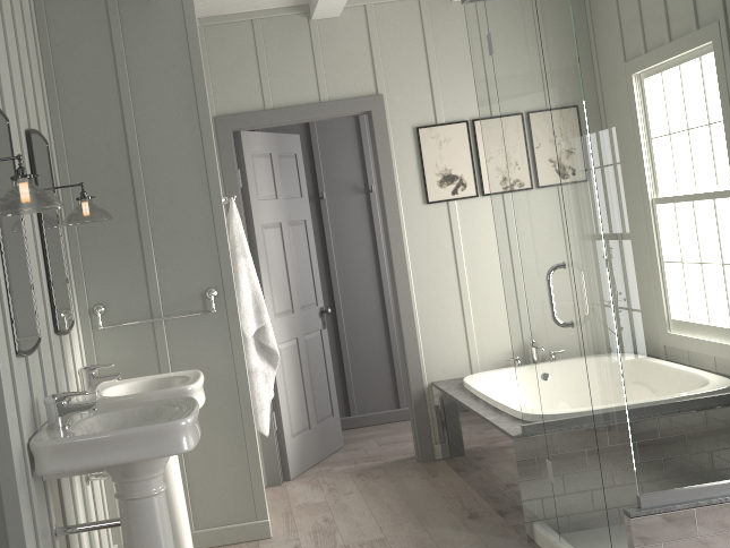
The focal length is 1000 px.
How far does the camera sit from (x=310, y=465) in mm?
6222

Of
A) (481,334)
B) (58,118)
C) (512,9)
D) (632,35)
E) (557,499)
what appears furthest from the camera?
(481,334)

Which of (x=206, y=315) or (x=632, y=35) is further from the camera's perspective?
(x=206, y=315)

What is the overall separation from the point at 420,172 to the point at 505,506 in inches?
84.2

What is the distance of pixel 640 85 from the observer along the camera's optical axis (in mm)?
3146

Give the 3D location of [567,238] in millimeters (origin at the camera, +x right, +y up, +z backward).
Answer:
(683, 122, -3458)

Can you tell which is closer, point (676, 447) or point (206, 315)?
point (676, 447)

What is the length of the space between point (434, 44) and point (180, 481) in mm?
3074

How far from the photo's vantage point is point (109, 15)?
15.4ft

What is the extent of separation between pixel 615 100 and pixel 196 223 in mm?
2312

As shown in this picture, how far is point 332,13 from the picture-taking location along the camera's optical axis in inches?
227

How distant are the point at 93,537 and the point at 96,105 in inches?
78.8

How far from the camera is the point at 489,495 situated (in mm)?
4962

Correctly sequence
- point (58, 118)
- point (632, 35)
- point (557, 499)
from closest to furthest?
point (632, 35) < point (557, 499) < point (58, 118)

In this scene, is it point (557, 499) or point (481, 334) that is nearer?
point (557, 499)

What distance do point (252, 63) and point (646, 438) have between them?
11.5 ft

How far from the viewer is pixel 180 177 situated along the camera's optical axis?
188 inches

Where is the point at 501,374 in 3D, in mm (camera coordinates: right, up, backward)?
(785, -577, -5877)

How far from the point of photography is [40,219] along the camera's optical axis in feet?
13.0

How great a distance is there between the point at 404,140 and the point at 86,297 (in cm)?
220

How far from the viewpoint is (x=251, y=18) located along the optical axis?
5.80 metres

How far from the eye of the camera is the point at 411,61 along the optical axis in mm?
5956

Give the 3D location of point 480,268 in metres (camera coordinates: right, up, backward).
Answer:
(0.68, 0.03, -6.05)
